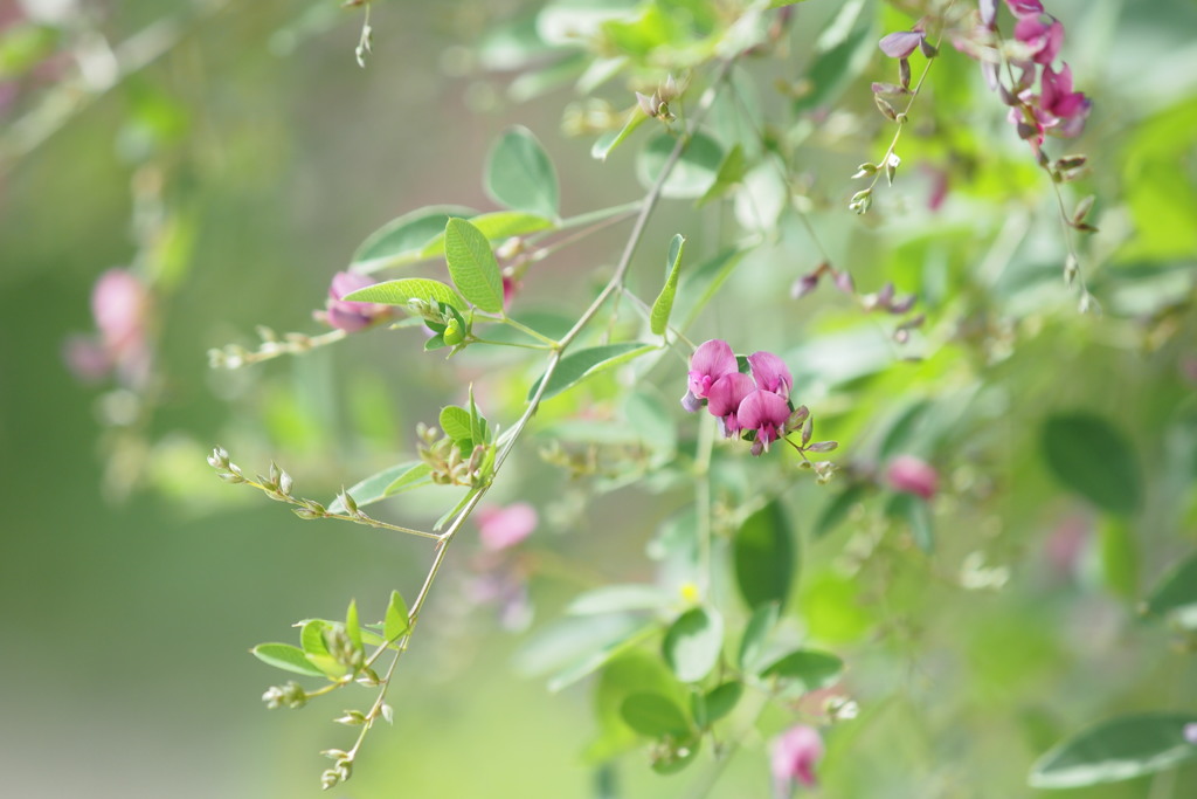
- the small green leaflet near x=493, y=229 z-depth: 0.302 m
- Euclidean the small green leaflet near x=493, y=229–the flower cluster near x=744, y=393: 0.066 m
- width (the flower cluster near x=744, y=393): 0.020 m
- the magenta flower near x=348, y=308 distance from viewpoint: 0.288 m
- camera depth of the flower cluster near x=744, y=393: 0.262 m
